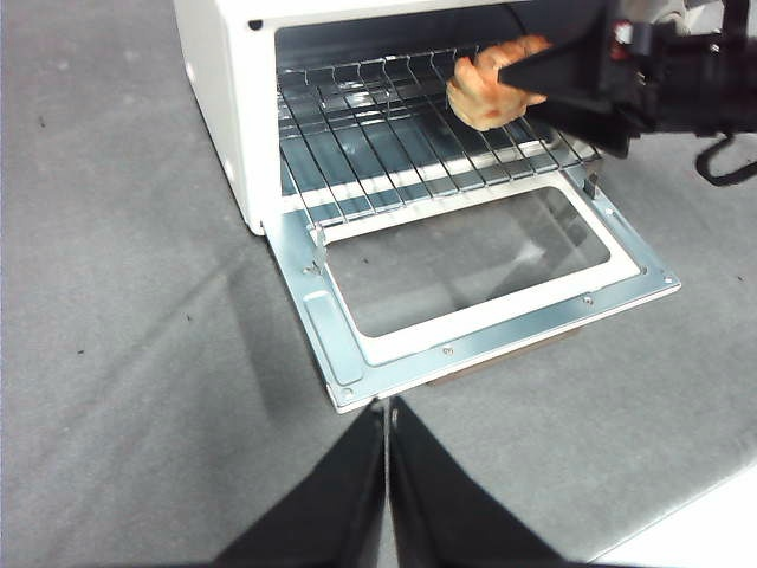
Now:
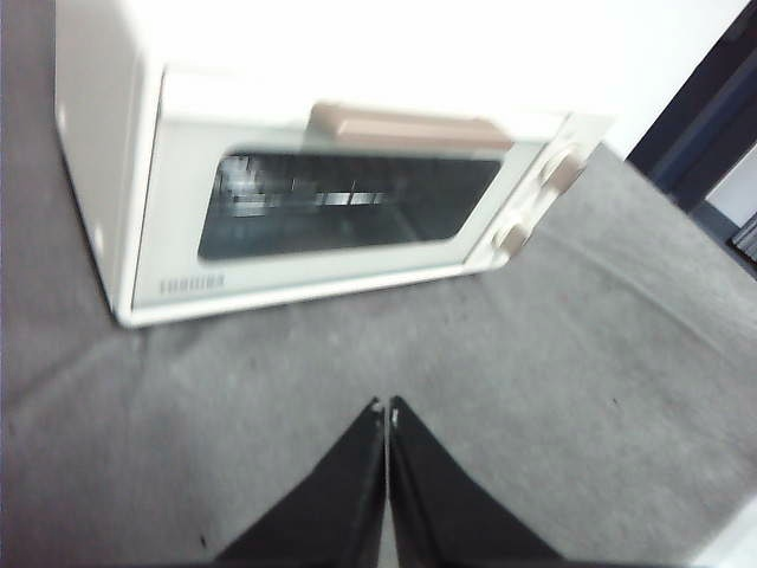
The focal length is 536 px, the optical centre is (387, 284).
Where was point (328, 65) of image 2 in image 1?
out of view
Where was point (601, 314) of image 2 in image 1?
[737, 184]
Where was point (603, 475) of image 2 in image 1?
[720, 347]
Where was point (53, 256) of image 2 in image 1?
[202, 188]
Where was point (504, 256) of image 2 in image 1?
hidden
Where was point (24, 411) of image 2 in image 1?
[196, 308]
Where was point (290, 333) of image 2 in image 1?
[396, 233]
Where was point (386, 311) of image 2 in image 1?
[487, 206]
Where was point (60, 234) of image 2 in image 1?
[205, 169]
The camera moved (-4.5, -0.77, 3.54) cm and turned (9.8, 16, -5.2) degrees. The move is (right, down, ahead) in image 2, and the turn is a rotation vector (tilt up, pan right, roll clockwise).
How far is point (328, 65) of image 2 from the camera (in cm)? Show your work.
In image 1: out of view, so can't triangulate
Depth by eye ~ 27.6 cm
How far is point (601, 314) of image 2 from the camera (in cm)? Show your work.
In image 1: (737, 184)
Lens distortion: small
Without the rotation = (737, 184) rotated by (-9.8, -16, 5.2) degrees = (552, 305)
Disparity in x = 552 - 601 = -49 px
Pixels from centre = 552 - 387 = 165 px
Depth = (focal length * move right - pixels from centre * move ahead) / disparity = (536 * (-4.5) - 165 * 3.54) / (-49) = (-2412 - 584.1) / (-49) = -2996.1 / (-49) = 61.1 cm
